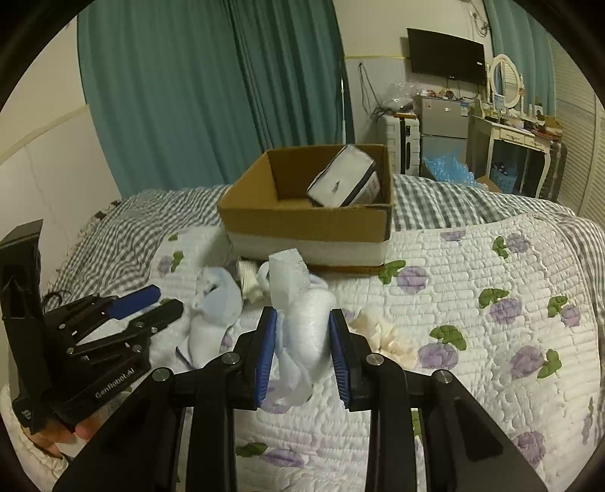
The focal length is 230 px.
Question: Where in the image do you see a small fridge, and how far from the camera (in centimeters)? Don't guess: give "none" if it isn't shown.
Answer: <442, 117>, 123 centimetres

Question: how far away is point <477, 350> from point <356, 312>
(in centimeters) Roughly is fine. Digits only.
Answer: 16

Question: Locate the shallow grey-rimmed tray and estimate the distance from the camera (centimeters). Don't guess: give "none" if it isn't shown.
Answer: none

